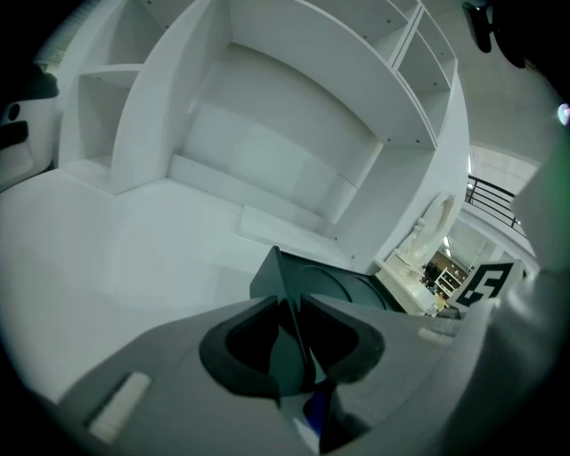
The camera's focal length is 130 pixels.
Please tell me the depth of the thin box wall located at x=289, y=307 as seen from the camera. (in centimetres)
10.7 centimetres or so.
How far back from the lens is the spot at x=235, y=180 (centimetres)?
Depth: 40.5 centimetres.
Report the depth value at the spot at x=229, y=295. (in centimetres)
Around 16.2 centimetres.
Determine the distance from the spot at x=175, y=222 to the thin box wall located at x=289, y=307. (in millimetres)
It's about 251 millimetres.
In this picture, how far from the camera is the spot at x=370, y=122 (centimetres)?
37.1 centimetres.
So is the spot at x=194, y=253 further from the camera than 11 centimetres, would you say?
yes
